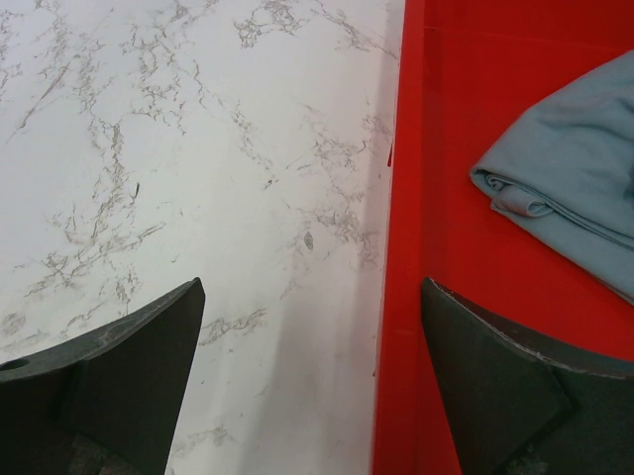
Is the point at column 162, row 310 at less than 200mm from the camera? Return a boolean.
True
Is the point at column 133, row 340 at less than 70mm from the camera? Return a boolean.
False
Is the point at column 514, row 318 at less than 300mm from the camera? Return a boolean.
True
